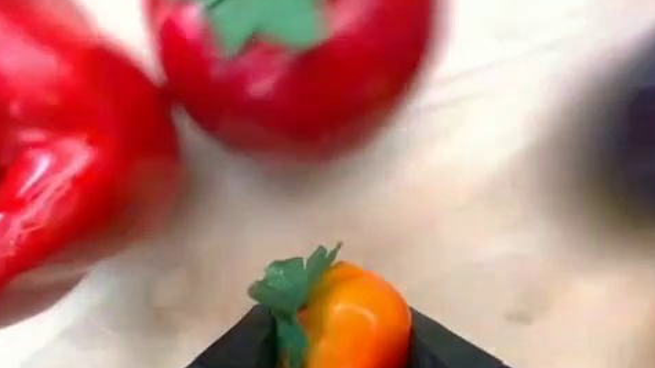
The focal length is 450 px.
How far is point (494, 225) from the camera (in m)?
0.15
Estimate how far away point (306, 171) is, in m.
0.14
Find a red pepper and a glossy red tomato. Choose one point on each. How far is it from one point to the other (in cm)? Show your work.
Red pepper: at (64, 109), depth: about 7.3 cm
Glossy red tomato: at (288, 99), depth: about 8.6 cm
Gap across the image: about 3.8 cm
Depth gap = 8.6 - 7.3 = 1.3 cm
Total distance = sqrt(gap across the image^2 + depth gap^2) = sqrt(3.8^2 + 1.3^2) = 4.0 cm
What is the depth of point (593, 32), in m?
0.14
